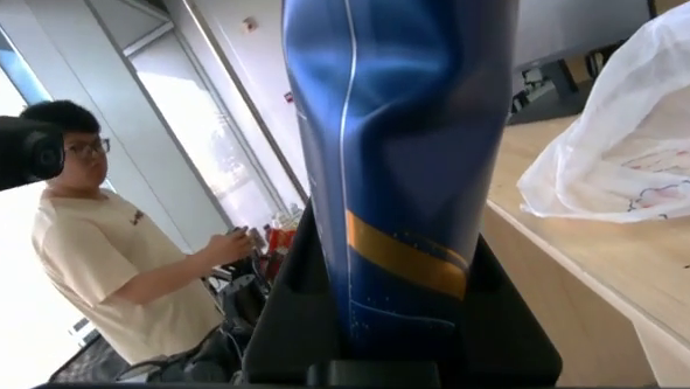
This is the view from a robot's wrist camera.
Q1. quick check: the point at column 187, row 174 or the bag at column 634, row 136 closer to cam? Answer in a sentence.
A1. It looks like the bag at column 634, row 136 is nearer.

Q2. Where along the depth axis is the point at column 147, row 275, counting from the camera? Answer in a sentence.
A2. Its depth is about 108.9 centimetres.

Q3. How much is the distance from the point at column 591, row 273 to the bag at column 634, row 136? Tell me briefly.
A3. About 28.1 centimetres apart.

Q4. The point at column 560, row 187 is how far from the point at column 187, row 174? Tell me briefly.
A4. Just about 319.0 centimetres.

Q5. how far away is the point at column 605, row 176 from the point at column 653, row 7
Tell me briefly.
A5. Straight line: 38.2 centimetres.

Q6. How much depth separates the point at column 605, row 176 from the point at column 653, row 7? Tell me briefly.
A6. By about 16.1 centimetres.

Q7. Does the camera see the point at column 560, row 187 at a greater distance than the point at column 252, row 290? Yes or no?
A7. no

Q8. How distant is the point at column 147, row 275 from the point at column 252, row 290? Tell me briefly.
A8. Around 69.8 centimetres, point to point.

